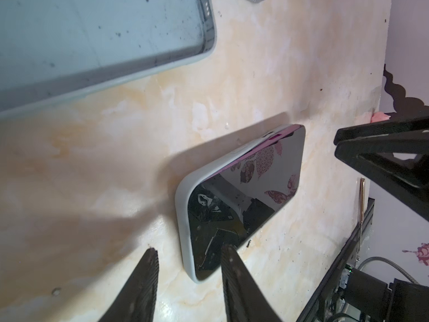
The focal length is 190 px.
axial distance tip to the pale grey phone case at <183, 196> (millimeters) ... 24
